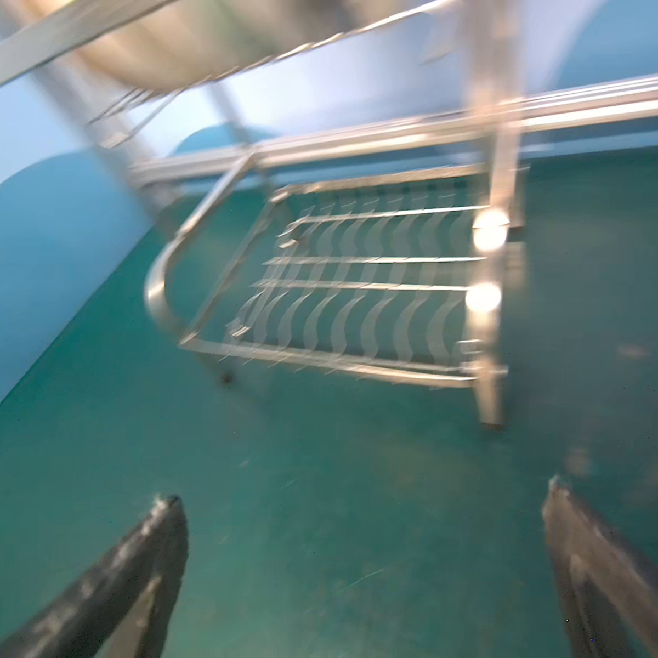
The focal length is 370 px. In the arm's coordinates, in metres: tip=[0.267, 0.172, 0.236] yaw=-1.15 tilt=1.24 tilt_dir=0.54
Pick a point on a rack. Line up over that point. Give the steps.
Rack: at (373, 293)
Spot straight below the gripper: (461, 620)
Error right in the image ≈ -0.051 m
Error up in the image ≈ 0.298 m
Image right, in the arm's axes = (cos(yaw), sin(yaw)) = (cos(-1.15), sin(-1.15)) = (0.408, -0.913)
Image up, in the arm's axes = (-sin(yaw), cos(yaw)) = (0.913, 0.408)
Move = error right × image right + error up × image up = -0.051 × (0.408, -0.913) + 0.298 × (0.913, 0.408) = (0.251, 0.168) m
New position = tip + move = (0.267, 0.172) + (0.251, 0.168) = (0.518, 0.340) m
Distance to move = √(0.251² + 0.168²) = 0.302 m
Lined up before the move (within 0.02 m)? 0.302 ≥ 0.02, so no
